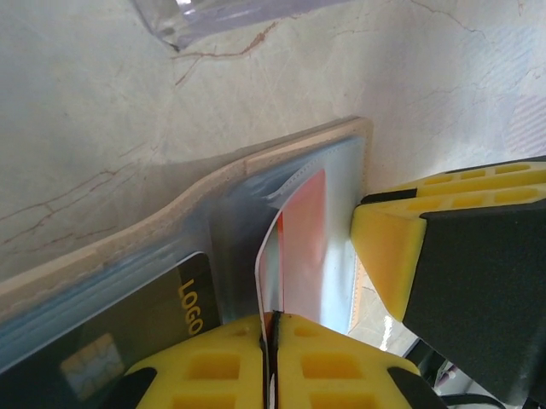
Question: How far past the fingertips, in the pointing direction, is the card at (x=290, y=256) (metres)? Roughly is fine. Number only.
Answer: 0.02

